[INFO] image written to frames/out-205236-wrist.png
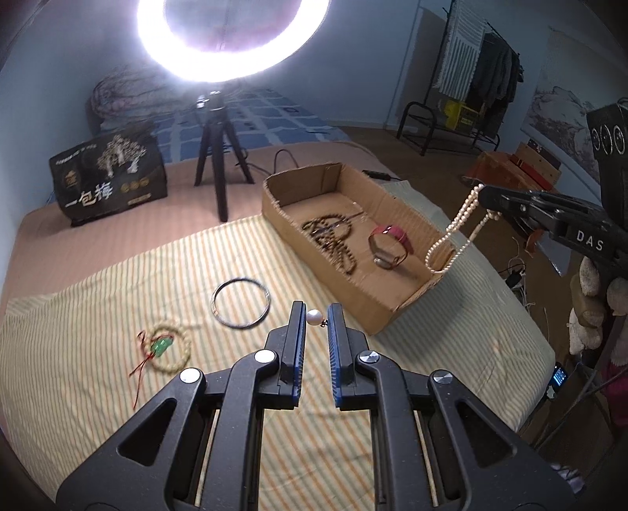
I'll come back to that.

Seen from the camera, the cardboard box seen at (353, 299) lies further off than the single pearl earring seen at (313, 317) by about 0.13 m.
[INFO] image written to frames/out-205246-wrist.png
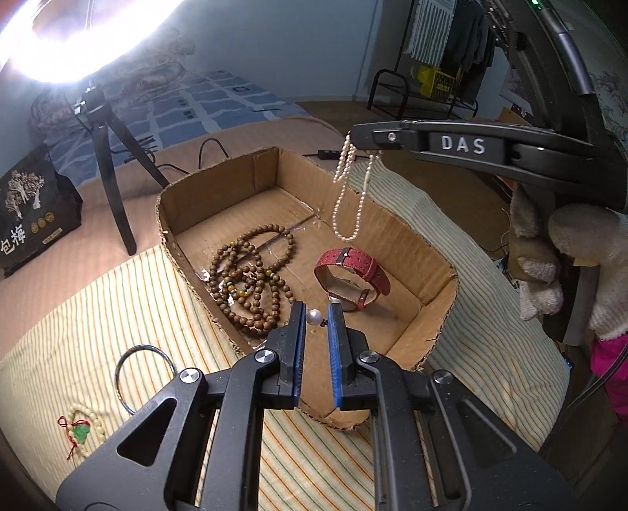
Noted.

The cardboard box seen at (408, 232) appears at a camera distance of 0.22 m.
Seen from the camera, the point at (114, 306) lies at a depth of 0.18 m.
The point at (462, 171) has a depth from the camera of 1.24 m.
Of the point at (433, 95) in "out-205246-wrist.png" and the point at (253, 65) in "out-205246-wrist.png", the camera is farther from the point at (433, 95) in "out-205246-wrist.png".
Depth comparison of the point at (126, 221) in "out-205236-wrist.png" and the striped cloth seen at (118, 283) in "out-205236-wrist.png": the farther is the point at (126, 221) in "out-205236-wrist.png".
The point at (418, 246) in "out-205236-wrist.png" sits 0.36 m from the camera.
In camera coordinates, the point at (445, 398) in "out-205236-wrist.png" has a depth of 0.06 m.
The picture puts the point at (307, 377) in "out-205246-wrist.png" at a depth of 0.17 m.
